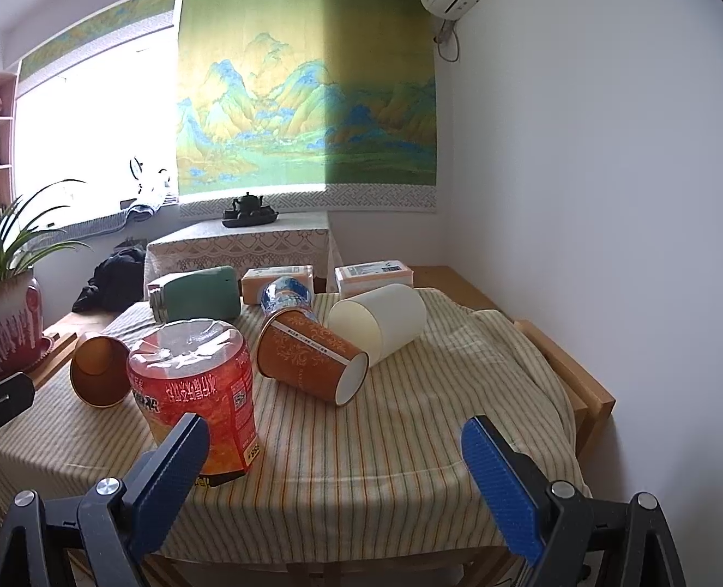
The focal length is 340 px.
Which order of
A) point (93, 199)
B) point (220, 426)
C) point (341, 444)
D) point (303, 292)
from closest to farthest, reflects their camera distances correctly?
point (220, 426) → point (341, 444) → point (303, 292) → point (93, 199)

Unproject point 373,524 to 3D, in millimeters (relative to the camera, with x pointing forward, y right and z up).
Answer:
(192, 11, -157)

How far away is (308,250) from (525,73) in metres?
1.094

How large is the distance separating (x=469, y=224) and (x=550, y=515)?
1.738 metres

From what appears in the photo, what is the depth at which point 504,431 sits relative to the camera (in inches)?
9.71

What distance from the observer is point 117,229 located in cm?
164.2

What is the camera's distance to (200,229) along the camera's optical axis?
1.358 meters

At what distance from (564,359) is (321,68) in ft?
5.992

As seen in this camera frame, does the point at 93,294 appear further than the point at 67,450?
Yes

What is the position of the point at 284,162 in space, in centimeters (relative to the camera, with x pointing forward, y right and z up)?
(172.0, -40.6, 72.9)

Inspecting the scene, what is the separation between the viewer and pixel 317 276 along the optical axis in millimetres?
1217

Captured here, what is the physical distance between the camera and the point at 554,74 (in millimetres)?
809

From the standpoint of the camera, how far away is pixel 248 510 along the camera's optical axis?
0.598ft

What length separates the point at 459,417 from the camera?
0.882 ft

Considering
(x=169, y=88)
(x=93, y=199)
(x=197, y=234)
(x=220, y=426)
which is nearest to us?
(x=220, y=426)

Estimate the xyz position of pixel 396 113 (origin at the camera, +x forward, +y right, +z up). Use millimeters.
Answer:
(1688, 209, 1012)

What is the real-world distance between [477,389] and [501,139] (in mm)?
1305

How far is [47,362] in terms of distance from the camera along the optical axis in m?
0.354

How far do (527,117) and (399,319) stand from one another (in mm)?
1137

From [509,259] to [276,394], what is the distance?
1.234 m

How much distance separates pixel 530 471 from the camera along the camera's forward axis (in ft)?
0.244

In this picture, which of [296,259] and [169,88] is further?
[169,88]

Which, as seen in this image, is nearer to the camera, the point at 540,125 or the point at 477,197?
the point at 540,125
